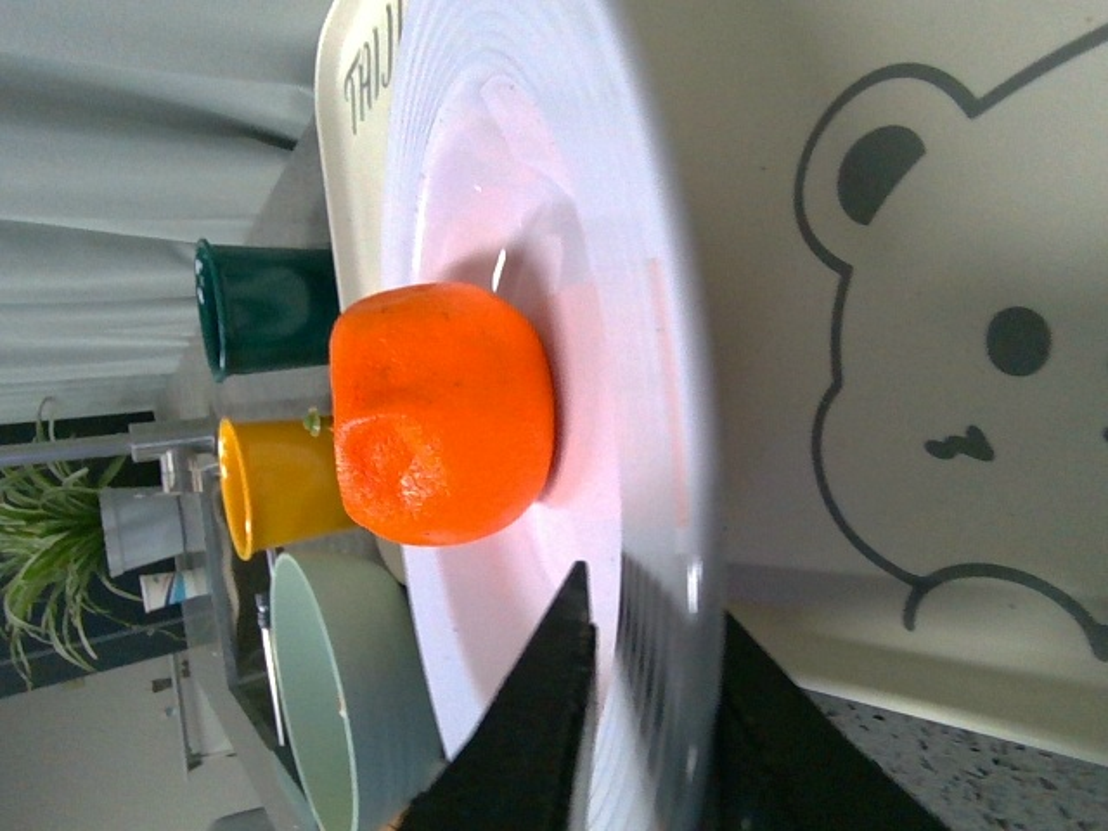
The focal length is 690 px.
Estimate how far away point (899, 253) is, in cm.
11.7
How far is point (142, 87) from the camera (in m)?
0.357
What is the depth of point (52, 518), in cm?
123.1
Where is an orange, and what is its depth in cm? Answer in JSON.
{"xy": [440, 371], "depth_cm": 16.2}
